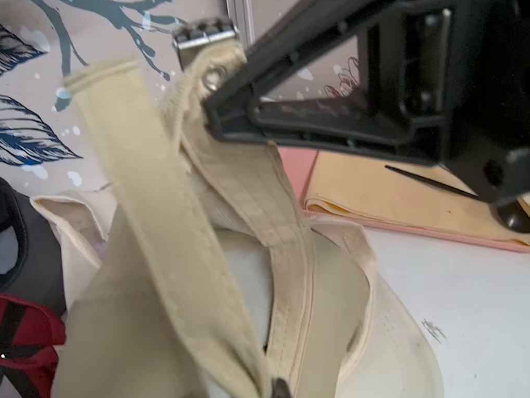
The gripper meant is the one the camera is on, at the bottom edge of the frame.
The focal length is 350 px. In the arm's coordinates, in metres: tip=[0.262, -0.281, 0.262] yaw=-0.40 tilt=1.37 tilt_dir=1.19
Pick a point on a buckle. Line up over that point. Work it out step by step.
Buckle: pixel (205, 37)
Going straight down, the gripper lands at: (256, 395)
Offset right in the image: about -0.008 m
Offset up in the image: about 0.065 m
Image right, in the arm's axes = (cos(yaw), sin(yaw)) = (cos(-0.40), sin(-0.40)) = (0.921, -0.389)
Image up, in the arm's axes = (-sin(yaw), cos(yaw)) = (0.389, 0.921)
Move = offset right * image right + offset up * image up = -0.008 * (0.921, -0.389) + 0.065 * (0.389, 0.921) = (0.018, 0.063) m
Target = tip + move = (0.262, -0.281) + (0.018, 0.063) = (0.280, -0.218) m
Distance to move = sqrt(0.018^2 + 0.063^2) = 0.066 m
Already lined up (within 0.02 m)? 0.066 >= 0.02, so no
